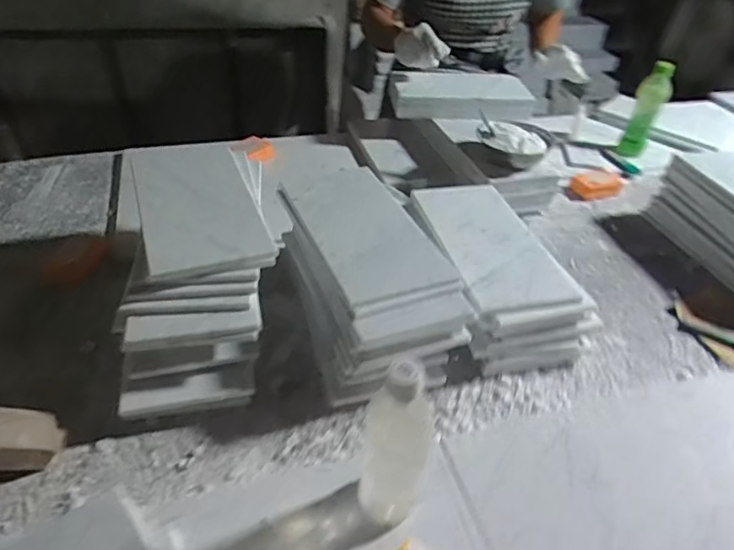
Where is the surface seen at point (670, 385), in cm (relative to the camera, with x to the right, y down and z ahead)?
(41.6, 15.2, 73.4)

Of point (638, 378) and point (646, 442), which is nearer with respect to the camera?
point (646, 442)

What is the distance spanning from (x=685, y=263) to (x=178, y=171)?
879 mm

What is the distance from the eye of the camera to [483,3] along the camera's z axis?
1.462 meters

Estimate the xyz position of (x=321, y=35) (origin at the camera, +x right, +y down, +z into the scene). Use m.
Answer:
(-0.180, -0.957, 2.132)

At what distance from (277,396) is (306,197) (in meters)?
0.289

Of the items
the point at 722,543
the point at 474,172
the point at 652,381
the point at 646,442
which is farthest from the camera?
the point at 474,172

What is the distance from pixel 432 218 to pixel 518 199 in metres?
0.264

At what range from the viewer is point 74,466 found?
23.44 inches

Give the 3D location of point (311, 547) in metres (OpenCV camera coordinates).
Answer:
(-0.055, 0.271, 0.532)

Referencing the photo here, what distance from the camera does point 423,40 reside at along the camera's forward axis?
1.222 meters

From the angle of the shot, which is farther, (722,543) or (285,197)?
(285,197)

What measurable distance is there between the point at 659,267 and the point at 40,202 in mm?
1147

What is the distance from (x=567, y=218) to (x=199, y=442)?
31.18 inches

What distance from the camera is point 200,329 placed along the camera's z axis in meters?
0.625

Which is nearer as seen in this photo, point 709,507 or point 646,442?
point 709,507

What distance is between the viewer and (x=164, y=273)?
627 millimetres

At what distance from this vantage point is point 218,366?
65.3cm

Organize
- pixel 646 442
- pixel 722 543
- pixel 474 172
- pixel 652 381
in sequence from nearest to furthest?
pixel 722 543, pixel 646 442, pixel 652 381, pixel 474 172

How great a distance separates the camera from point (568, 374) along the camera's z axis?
0.735 metres

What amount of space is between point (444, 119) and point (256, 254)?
0.669 metres

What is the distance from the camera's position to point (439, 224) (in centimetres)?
81.5

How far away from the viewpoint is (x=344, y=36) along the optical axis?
2.200 metres
